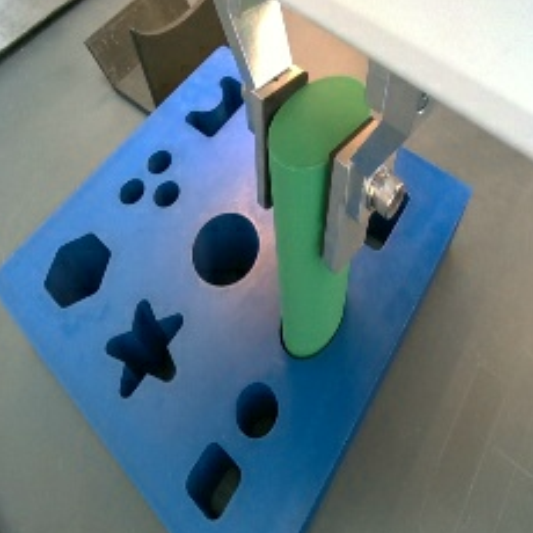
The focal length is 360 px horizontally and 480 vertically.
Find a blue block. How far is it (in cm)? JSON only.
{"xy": [235, 443], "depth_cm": 18.5}
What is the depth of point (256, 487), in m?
0.176
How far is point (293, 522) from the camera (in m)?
0.169
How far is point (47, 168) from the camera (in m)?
0.345
